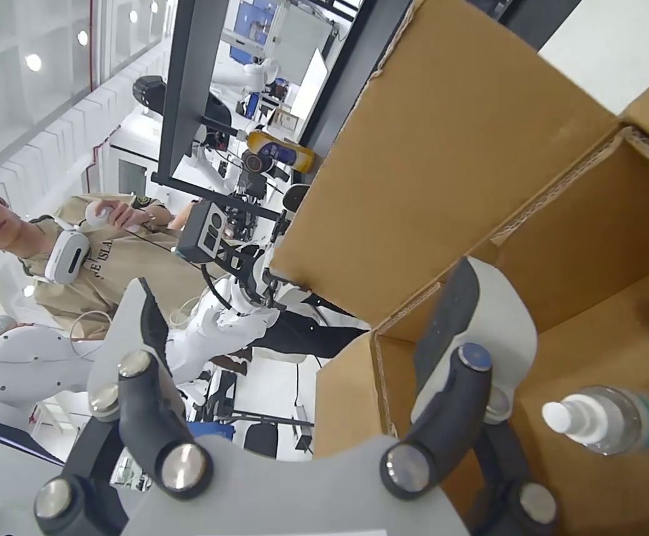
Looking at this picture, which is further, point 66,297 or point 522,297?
point 66,297

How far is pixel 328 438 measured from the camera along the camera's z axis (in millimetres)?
300

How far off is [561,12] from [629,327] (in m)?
0.75

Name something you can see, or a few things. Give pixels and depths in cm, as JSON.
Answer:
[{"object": "white cap", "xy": [577, 417], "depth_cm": 16.2}]

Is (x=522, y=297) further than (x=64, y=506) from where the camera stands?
Yes

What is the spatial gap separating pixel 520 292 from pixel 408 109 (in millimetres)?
174

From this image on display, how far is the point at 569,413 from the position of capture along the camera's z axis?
163 millimetres

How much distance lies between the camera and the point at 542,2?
636mm

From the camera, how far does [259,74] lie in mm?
1192

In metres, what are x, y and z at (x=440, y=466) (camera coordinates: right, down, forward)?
(0.024, 0.041, 0.064)

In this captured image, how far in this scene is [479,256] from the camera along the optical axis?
8.55 inches

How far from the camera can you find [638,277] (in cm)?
23.2

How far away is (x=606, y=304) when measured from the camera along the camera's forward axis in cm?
25.3

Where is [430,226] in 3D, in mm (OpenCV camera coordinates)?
(74, -26, 214)

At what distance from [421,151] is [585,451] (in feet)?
0.90

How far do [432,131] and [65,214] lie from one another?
102.8 cm

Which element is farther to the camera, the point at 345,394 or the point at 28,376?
the point at 28,376

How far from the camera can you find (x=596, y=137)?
15.2 cm
